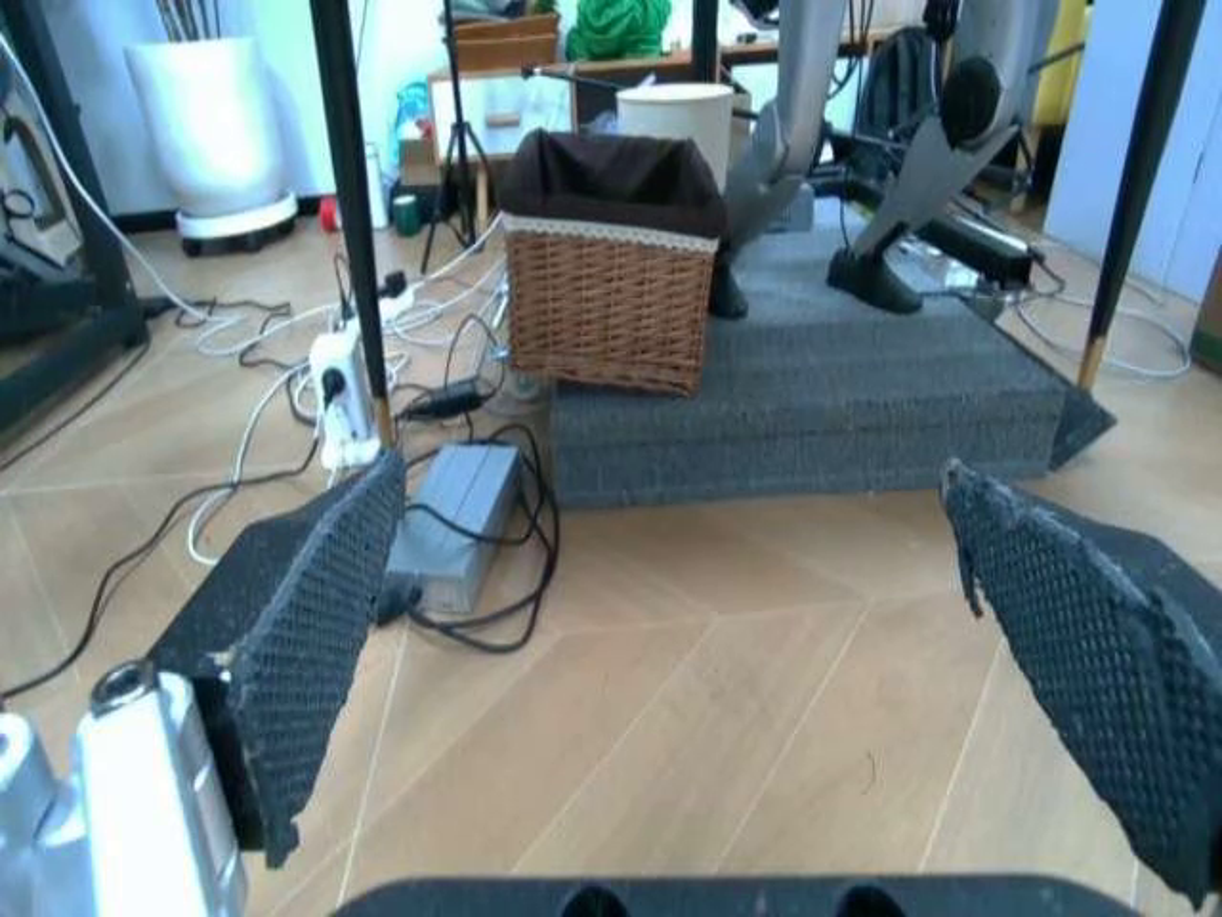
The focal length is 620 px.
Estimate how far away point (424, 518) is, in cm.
86.0
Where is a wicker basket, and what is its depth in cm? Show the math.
Location: (608, 306)
Edges: (512, 293), (706, 317)
Span in pixels = √((706 - 512)² + (317 - 293)²) = 195 px
Actual span ≈ 27.9 cm
Depth = focal length · actual span / span in pixels = 620 · 27.9 / 195 = 88.7 cm
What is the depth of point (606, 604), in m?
0.788
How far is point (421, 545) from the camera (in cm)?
82.6
